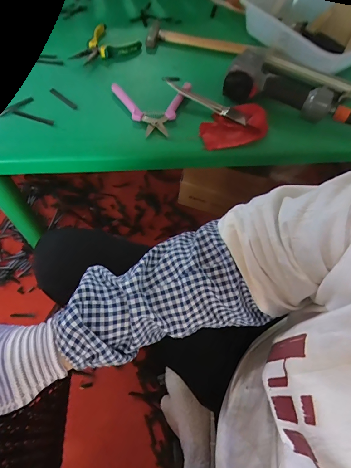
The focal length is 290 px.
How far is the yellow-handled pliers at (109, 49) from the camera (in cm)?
59.8
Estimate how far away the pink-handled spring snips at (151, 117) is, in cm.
52.8
